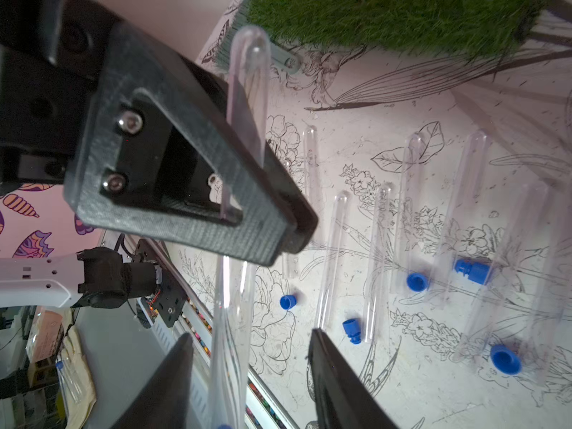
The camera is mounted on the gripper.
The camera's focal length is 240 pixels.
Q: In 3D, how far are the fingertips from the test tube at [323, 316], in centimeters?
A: 21.4 cm.
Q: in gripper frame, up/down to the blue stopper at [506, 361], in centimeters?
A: Down: 8.5 cm.
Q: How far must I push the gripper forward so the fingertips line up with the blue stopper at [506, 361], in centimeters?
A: 5.2 cm.
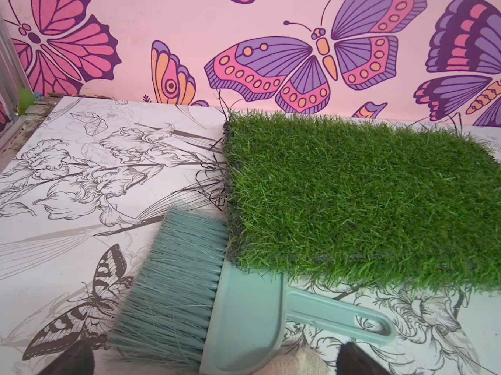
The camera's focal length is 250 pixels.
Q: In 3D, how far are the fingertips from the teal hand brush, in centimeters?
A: 8.3 cm.
